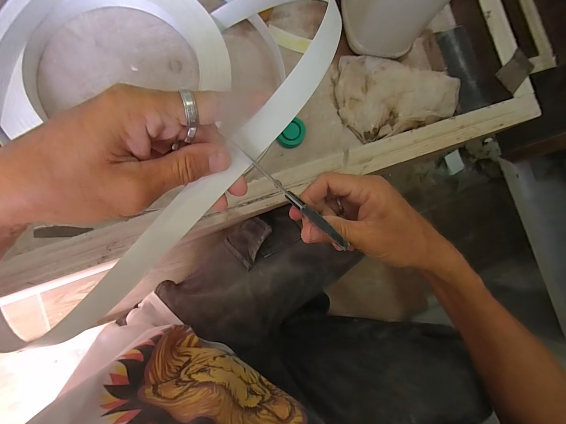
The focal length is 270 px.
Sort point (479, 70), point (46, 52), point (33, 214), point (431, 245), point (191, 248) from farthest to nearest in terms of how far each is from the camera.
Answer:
point (191, 248)
point (479, 70)
point (46, 52)
point (431, 245)
point (33, 214)

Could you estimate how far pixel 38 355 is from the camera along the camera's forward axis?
61.2cm

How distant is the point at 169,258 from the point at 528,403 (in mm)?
660

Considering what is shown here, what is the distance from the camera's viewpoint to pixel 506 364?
251mm

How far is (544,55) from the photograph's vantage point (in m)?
0.656

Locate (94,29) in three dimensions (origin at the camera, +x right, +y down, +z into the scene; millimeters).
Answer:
(-236, -229, 342)

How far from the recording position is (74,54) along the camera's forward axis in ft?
1.101

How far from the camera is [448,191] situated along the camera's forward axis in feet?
2.607

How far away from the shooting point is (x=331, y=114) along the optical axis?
38.0cm

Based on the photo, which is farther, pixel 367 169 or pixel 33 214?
pixel 367 169

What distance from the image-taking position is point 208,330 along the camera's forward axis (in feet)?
1.254

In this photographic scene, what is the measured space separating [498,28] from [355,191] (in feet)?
1.260

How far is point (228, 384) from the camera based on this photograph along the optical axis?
276mm

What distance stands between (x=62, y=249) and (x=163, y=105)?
229mm

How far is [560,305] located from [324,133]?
0.517m

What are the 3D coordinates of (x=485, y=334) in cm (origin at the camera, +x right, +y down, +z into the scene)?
(18.6, 11.2, 25.0)

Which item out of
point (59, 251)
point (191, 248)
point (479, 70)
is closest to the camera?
point (59, 251)

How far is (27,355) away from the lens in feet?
1.991

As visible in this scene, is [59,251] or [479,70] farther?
[479,70]

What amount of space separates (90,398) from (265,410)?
165mm

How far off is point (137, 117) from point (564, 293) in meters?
0.680

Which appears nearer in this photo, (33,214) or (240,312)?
(33,214)

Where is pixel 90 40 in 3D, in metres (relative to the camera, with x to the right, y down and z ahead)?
(-0.240, -0.214, 0.340)
